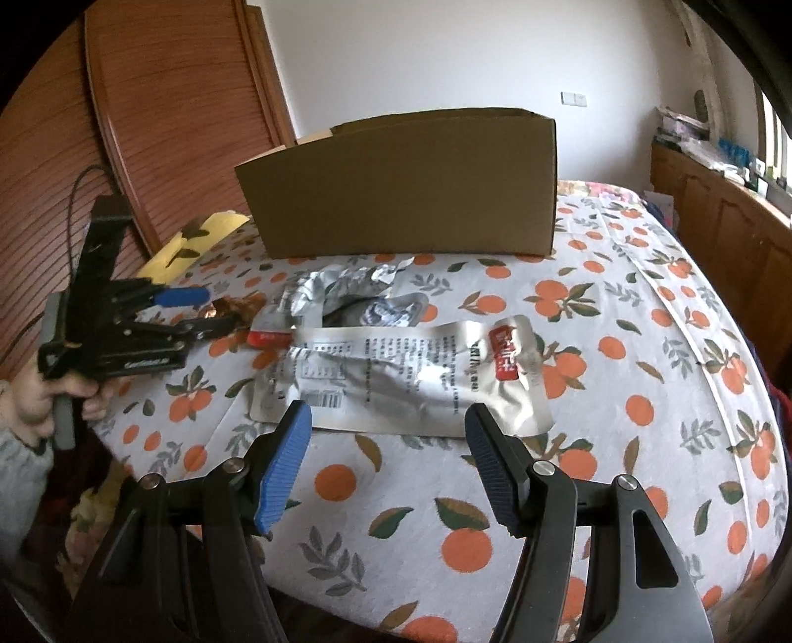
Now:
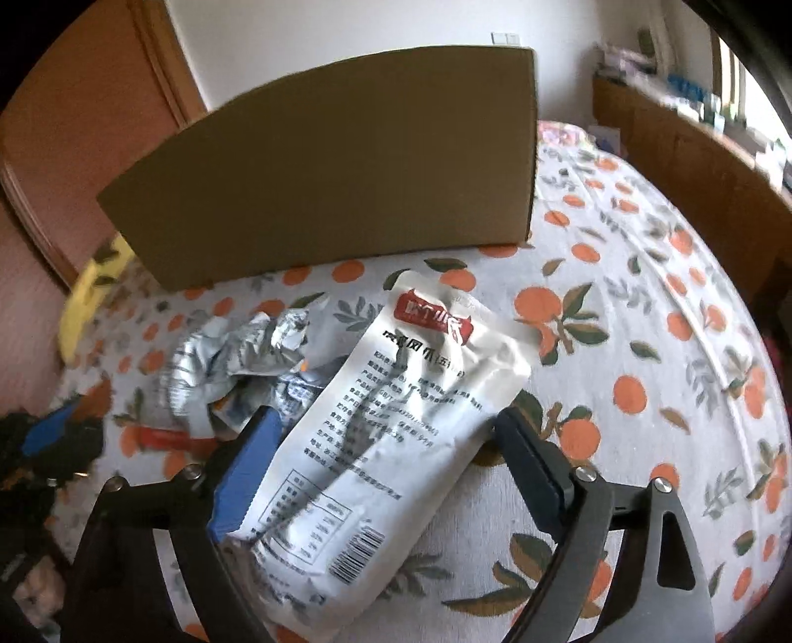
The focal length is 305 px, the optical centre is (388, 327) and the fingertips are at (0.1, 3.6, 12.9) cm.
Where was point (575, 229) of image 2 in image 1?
[589, 252]
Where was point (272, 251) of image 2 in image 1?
[363, 239]
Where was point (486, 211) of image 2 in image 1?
[521, 229]
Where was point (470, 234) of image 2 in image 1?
[508, 245]
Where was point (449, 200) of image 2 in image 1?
[496, 218]
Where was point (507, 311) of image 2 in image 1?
[528, 291]
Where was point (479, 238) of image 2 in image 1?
[515, 249]
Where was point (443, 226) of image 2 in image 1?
[489, 238]
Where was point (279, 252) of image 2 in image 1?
[369, 241]
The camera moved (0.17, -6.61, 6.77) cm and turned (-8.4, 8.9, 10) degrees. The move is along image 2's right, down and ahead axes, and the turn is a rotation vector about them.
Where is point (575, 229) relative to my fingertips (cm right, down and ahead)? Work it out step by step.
Match in image 1: (589, 252)
Lens distortion: too large to triangulate
Depth: about 18.0 cm
Right of the camera: about 13.4 cm
Down from the camera: about -7.0 cm
From the fingertips = (right, down, depth) - fingertips = (13.4, -7.0, 18.0) - (0.1, 3.6, 12.9) = (13.3, -10.6, 5.1) cm
Between the fingers? no
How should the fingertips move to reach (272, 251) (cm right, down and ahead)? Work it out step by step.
Match in image 1: (363, 239)
Lens distortion: small
Without the rotation = (363, 239) rotated by (8.4, -8.9, -10) degrees = (291, 195)
Shift in y = 195 - 251 = -56 px
Pixels from centre = 195 - 327 = -132 px
Depth = (focal length * move down - pixels from centre * move ahead) / shift = (305 * (-6.61) - (-132) * 6.77) / (-56) = (-2016.05 - (-893.64)) / (-56) = -1122.41 / (-56) = 20.0 cm
Right of the camera: about -8.2 cm
Down from the camera: about -5.4 cm
From the fingertips = (right, down, depth) - fingertips = (-8.2, -5.4, 20.0) - (0.1, 3.6, 12.9) = (-8.3, -9.0, 7.1) cm
Between the fingers? no
